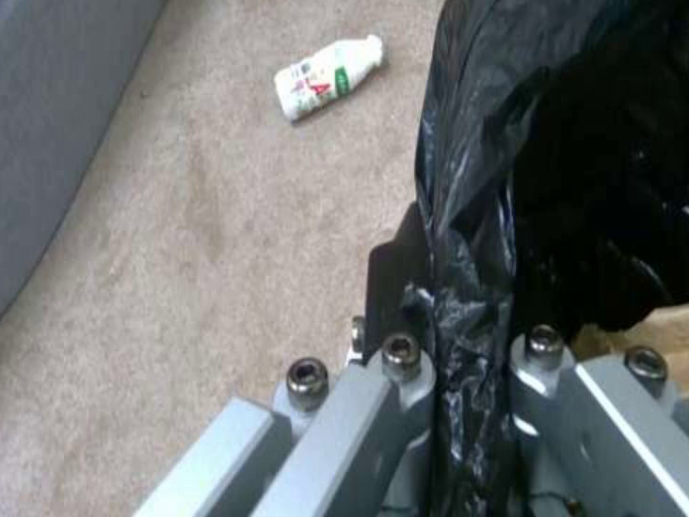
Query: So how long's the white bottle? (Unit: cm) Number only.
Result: 14.5
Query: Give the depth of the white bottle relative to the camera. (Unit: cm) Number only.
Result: 59.1
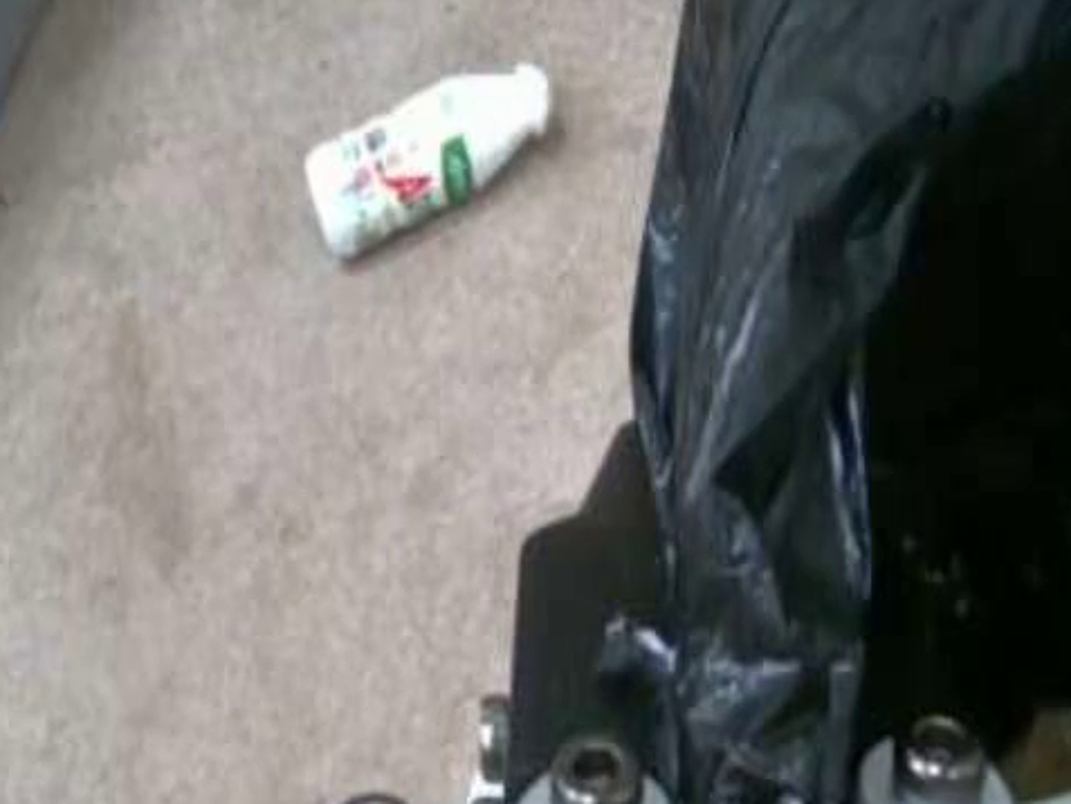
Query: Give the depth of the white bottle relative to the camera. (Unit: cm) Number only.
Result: 62.3
